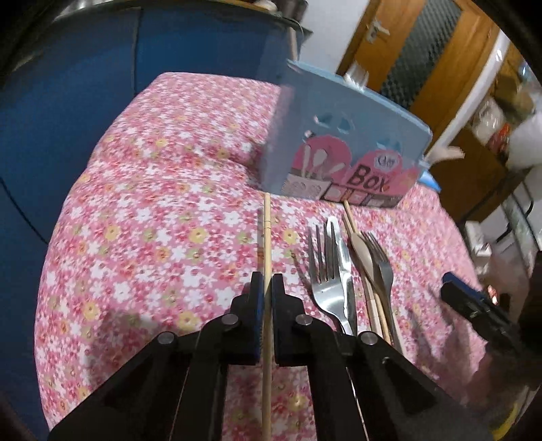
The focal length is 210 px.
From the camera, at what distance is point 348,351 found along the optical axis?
6.4 cm

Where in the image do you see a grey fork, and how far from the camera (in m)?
[381,268], 0.149 m

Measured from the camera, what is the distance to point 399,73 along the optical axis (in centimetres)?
85.0

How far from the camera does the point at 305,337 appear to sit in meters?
0.071

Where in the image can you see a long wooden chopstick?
(267, 234)

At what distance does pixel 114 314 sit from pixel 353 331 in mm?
164

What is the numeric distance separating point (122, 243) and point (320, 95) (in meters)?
0.174

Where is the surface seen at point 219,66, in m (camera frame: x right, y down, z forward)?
(-0.184, -0.576, 0.576)

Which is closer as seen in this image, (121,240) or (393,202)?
(121,240)

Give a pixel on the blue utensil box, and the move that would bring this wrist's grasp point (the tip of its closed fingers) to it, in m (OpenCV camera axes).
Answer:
[339, 146], offset (0.056, -0.100, 0.023)

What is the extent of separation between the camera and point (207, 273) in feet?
0.426

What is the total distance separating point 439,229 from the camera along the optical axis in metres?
0.254

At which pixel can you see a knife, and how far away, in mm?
[342,258], 162 mm

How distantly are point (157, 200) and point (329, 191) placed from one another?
0.155 meters

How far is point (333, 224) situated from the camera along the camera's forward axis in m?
0.182

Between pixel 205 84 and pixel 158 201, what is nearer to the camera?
pixel 158 201

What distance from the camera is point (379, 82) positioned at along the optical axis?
955mm

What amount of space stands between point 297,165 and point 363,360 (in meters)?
0.149

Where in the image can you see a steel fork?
(324, 271)

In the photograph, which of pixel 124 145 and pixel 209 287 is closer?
pixel 209 287

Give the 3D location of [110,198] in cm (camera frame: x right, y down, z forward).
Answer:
(-13.4, -2.3, 13.7)

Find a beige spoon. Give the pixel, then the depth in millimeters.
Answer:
(360, 253), 164 millimeters

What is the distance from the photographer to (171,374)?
0.174 feet
